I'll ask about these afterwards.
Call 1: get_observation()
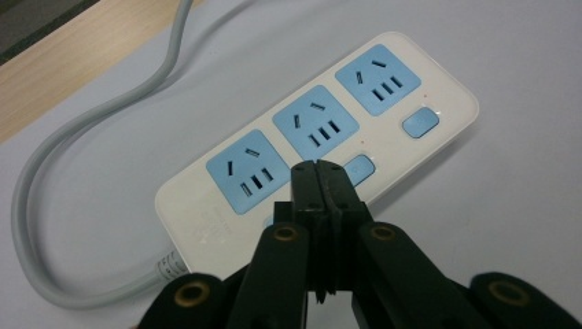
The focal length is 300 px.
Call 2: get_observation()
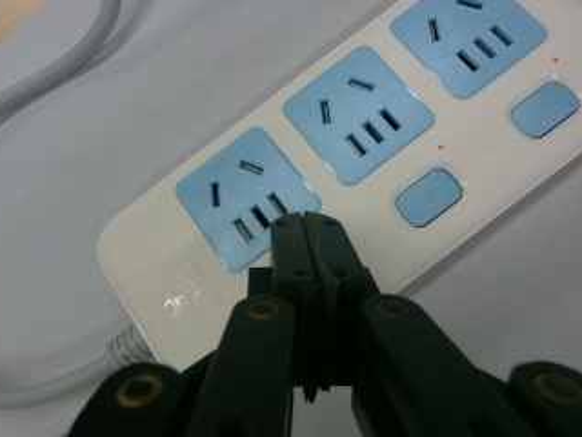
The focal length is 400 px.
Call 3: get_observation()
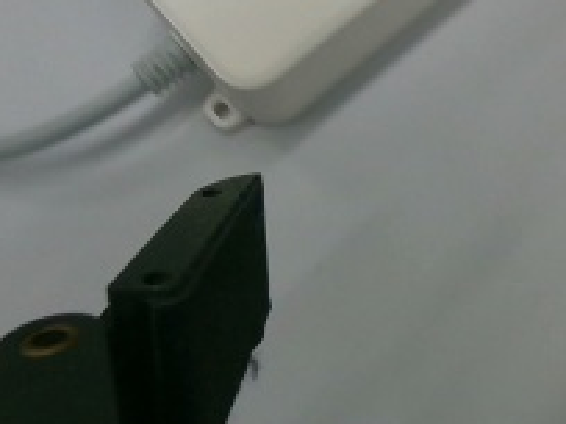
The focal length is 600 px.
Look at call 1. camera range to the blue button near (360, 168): 147 millimetres
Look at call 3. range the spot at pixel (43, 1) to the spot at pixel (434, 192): 160 millimetres
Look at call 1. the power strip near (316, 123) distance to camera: 156 millimetres
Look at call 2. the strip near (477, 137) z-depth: 118 millimetres
